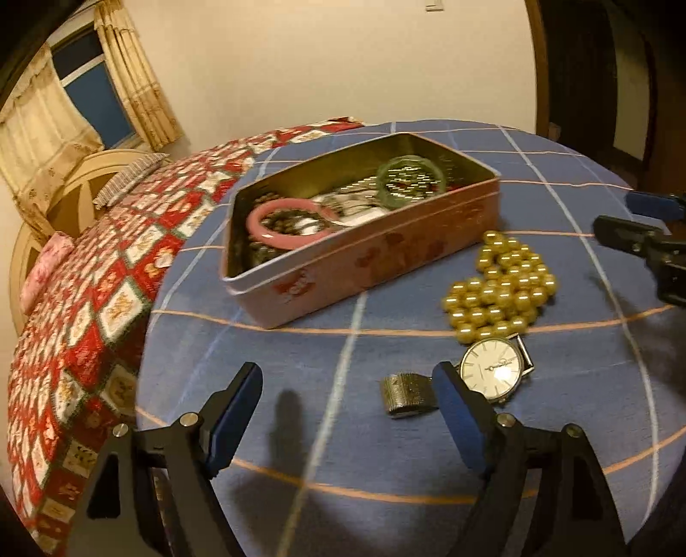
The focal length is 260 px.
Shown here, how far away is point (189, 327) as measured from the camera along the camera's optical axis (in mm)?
180

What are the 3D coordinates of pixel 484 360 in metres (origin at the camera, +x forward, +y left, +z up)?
(0.112, -0.067, -0.032)

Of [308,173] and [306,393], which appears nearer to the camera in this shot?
[306,393]

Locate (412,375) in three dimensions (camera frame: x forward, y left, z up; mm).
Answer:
(115, -31, -37)

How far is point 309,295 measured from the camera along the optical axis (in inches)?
6.39

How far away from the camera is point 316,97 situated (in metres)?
1.33

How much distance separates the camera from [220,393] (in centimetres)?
8.5

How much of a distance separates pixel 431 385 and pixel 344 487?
0.06 meters

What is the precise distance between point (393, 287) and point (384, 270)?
0.041 ft

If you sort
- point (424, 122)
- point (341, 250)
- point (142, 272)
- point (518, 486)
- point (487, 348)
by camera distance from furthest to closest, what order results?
point (424, 122) → point (142, 272) → point (341, 250) → point (487, 348) → point (518, 486)

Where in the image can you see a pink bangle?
[285,223]

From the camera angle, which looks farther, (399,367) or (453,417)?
(399,367)

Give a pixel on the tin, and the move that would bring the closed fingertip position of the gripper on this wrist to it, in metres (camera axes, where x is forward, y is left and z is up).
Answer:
[365, 262], offset (0.028, -0.012, 0.055)

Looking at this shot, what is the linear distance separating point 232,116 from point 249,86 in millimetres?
402

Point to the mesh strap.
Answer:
[407,394]

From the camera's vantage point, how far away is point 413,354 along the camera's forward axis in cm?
13.6

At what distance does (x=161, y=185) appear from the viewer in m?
0.74

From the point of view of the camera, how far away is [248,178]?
1.122 ft

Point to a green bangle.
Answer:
(410,182)

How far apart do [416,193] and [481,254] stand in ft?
0.28

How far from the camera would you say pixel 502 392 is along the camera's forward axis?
0.329ft

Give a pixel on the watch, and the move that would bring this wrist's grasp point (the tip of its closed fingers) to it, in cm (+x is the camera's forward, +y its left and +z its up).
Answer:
[493, 371], offset (-2.3, -7.0, -0.1)
